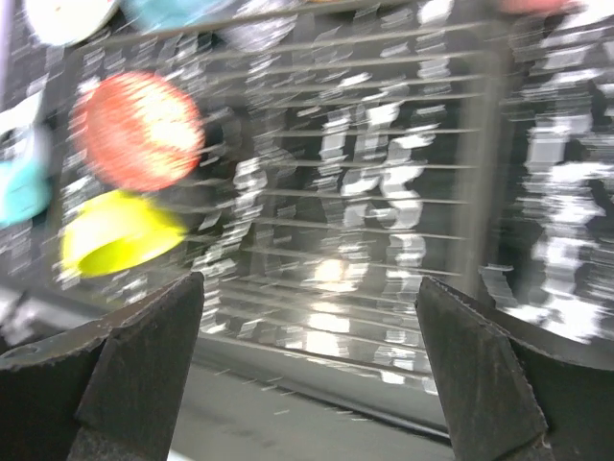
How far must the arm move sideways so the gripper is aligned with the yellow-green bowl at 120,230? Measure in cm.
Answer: 17.4 cm to the left
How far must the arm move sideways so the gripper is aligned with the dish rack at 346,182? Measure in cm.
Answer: 3.8 cm to the right
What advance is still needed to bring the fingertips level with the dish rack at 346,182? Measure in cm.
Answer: about 20.0 cm
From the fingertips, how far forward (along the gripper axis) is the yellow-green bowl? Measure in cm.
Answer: about 14.6 cm
